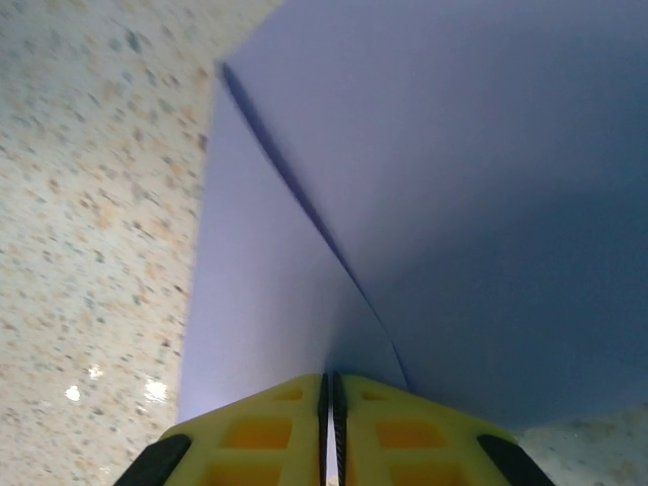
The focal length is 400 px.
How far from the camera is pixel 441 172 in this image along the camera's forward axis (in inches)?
2.94

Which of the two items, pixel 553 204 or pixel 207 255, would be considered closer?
pixel 553 204

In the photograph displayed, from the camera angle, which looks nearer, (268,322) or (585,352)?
(585,352)

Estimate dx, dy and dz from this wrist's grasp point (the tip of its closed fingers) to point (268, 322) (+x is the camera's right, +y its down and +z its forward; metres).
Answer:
(-0.015, -0.016, 0.006)

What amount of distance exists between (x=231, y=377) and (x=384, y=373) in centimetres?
4.4

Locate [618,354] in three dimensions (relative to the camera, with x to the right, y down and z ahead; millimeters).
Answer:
(53, 19, 71)

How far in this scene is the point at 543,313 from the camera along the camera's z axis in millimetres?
74

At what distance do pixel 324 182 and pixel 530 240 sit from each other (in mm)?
41

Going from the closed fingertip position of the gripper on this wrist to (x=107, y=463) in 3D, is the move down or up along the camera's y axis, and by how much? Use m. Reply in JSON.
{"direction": "down", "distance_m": 0.044}

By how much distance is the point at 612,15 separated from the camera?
0.060 meters

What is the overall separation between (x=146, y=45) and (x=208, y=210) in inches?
1.62

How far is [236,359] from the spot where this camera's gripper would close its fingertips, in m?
0.029

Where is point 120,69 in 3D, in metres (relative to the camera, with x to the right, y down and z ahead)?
(-0.051, -0.044, 0.097)

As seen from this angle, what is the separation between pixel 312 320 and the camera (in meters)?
0.094

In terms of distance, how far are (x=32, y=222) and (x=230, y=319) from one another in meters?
0.077

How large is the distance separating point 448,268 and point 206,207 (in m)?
0.059

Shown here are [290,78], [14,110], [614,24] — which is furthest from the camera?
[14,110]

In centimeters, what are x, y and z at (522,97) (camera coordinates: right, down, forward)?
(3.4, -2.5, 6.7)

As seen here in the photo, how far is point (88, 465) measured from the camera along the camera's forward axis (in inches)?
5.84

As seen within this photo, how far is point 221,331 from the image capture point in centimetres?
10.5

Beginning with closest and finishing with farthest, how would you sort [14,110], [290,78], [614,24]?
[614,24]
[290,78]
[14,110]

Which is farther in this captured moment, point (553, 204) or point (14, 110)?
point (14, 110)

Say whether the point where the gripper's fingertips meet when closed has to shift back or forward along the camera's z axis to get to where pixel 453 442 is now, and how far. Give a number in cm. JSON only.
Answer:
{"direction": "back", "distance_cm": 3.3}

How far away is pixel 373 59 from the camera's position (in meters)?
0.074

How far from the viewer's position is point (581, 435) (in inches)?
3.04

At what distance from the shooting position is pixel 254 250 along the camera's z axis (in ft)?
0.311

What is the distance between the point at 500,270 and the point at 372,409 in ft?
0.116
